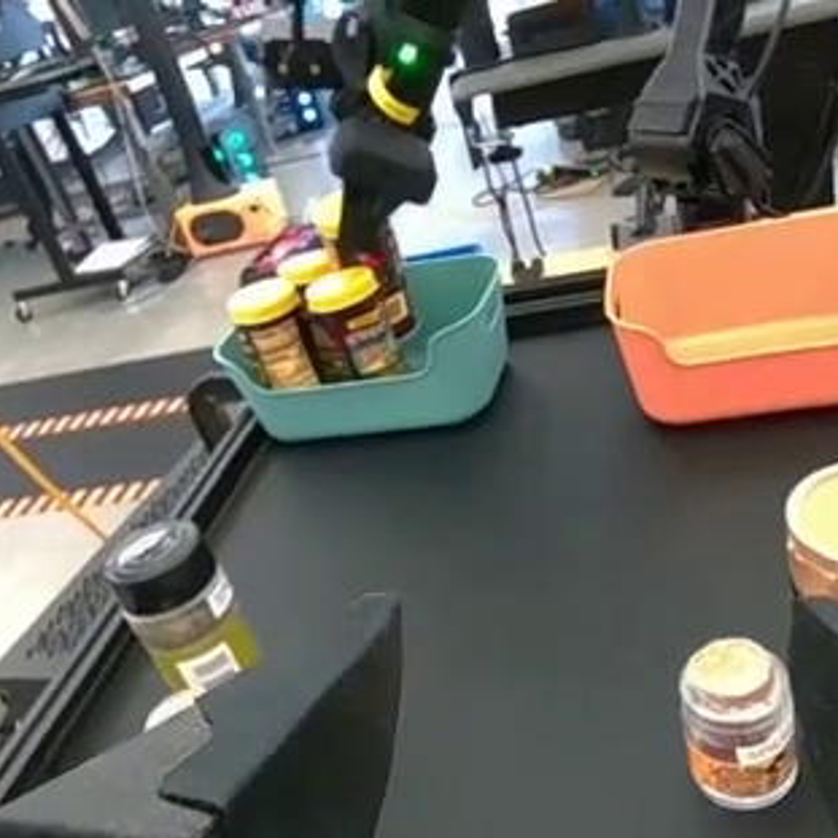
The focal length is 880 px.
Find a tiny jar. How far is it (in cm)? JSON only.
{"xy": [736, 715], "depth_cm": 31.1}
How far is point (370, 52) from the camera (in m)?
0.529
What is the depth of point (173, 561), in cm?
37.5
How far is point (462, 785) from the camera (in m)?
0.375
